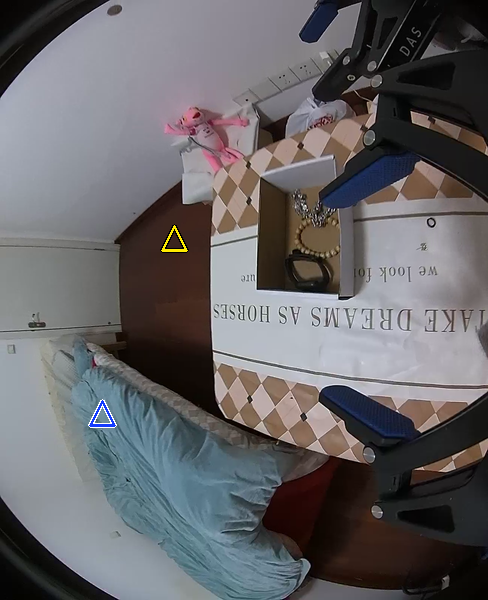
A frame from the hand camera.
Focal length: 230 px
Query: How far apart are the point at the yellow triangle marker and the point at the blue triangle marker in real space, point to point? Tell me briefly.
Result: Roughly 115.2 cm in a straight line.
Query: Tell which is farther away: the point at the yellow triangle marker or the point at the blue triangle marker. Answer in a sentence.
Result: I'd go with the point at the yellow triangle marker.
